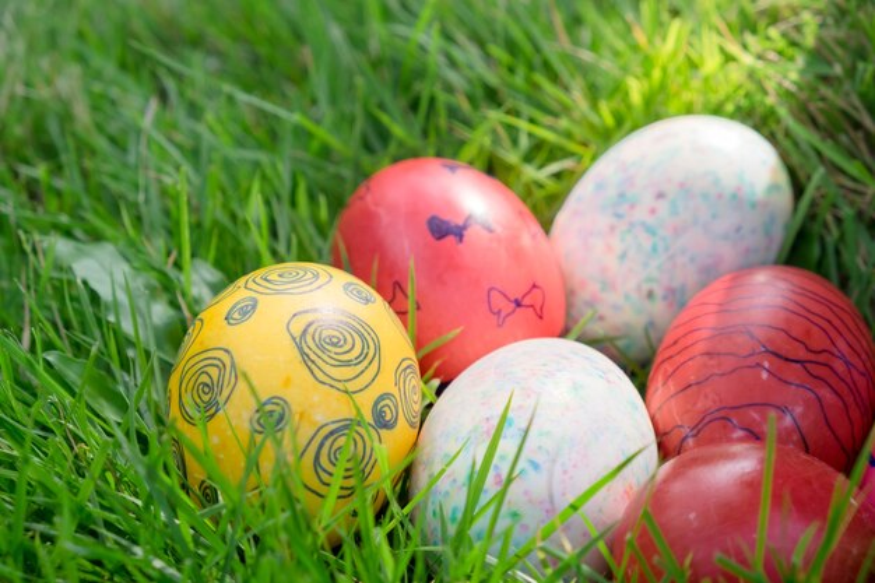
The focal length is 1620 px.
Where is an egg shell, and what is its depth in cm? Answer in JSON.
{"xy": [297, 380], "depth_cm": 26.9}
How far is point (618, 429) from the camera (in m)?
0.276
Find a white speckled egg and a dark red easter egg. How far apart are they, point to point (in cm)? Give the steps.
White speckled egg: pixel (668, 224), depth ≈ 31.7 cm
Dark red easter egg: pixel (453, 259), depth ≈ 30.6 cm
Offset across the image ≈ 4.3 cm
Depth offset = 31.7 - 30.6 = 1.1 cm
Straight-line distance = √(offset across the image² + depth offset²) = √(4.3² + 1.1²) = 4.4 cm
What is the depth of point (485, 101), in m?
0.387
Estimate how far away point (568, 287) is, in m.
0.329
